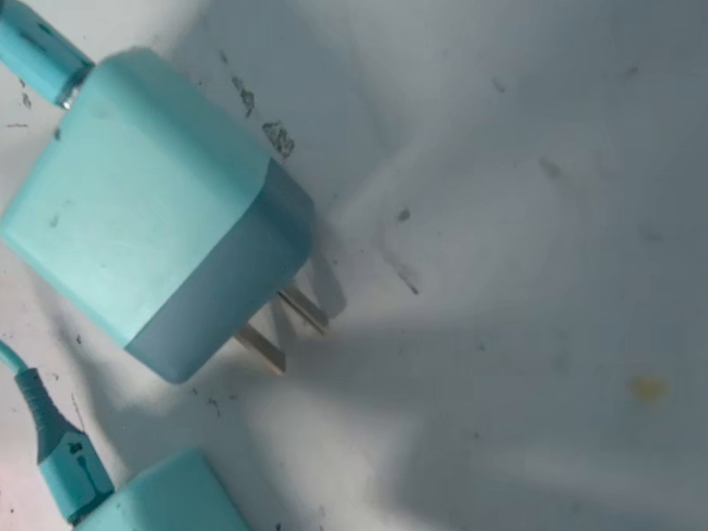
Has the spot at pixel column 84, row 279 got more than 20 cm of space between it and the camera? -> no
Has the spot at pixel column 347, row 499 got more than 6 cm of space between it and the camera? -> yes
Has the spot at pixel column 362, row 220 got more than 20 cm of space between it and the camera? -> no
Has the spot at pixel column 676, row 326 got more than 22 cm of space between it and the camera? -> no
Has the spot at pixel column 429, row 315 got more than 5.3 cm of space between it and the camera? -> yes
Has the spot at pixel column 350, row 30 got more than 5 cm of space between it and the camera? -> yes
